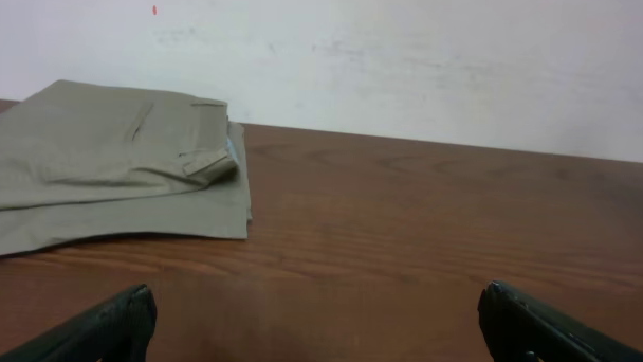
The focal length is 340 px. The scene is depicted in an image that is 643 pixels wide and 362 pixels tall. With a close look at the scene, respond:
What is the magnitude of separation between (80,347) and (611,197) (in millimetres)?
712

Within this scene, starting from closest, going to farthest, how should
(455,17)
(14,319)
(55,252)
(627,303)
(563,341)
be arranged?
(563,341)
(14,319)
(55,252)
(627,303)
(455,17)

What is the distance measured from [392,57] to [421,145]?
0.166 metres

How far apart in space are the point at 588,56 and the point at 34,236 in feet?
2.592

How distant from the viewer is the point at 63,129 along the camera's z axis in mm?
408

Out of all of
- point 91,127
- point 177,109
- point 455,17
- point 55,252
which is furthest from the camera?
point 455,17

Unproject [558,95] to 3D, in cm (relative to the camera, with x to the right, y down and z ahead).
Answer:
(41.6, -14.9, 59.8)

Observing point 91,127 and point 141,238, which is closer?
point 141,238

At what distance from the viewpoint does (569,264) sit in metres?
0.398

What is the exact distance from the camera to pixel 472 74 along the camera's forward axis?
573mm

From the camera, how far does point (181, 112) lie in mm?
462

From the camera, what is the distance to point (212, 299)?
0.953 feet

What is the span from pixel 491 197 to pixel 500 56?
238mm

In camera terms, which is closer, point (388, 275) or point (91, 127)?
point (388, 275)

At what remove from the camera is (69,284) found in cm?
28.2

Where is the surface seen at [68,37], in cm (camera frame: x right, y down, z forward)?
(-38.9, -22.0, 51.8)

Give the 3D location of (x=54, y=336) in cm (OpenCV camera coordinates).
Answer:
(-4.9, 2.9, 6.2)

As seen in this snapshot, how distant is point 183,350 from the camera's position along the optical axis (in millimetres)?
249

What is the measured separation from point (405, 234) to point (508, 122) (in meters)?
0.367

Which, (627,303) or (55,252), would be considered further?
(627,303)

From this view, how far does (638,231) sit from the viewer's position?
47.9 centimetres

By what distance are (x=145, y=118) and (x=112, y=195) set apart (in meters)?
0.134

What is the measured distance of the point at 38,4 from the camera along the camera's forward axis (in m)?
0.495
